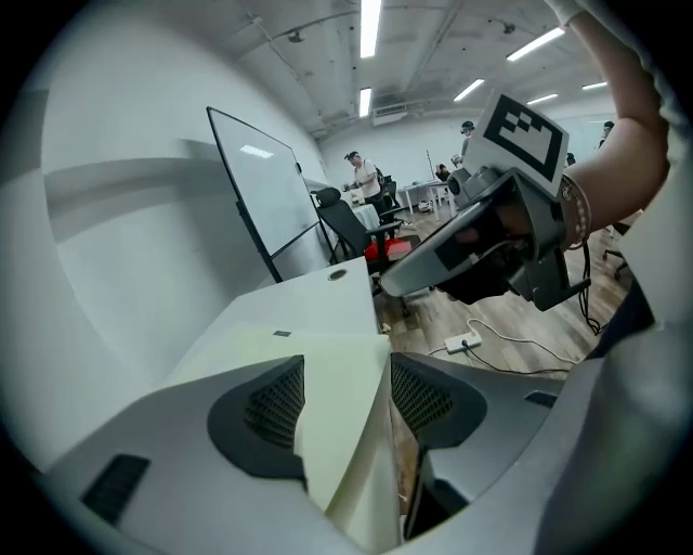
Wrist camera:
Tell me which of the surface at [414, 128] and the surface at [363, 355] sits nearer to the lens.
the surface at [363, 355]
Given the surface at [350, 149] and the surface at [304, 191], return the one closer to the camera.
the surface at [304, 191]
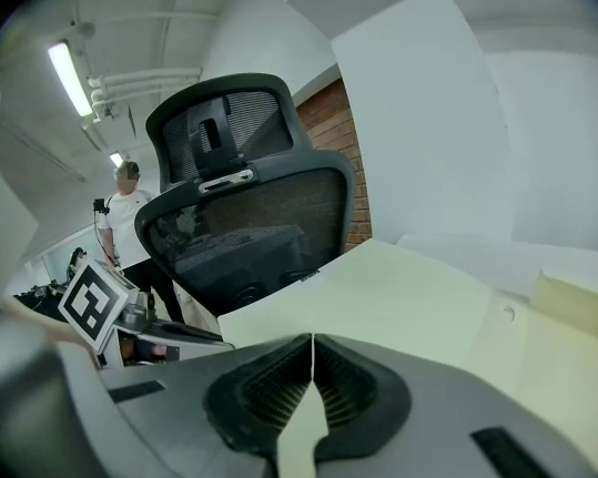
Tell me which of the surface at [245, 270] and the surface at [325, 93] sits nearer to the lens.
the surface at [245, 270]
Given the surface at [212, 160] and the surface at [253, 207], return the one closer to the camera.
the surface at [212, 160]
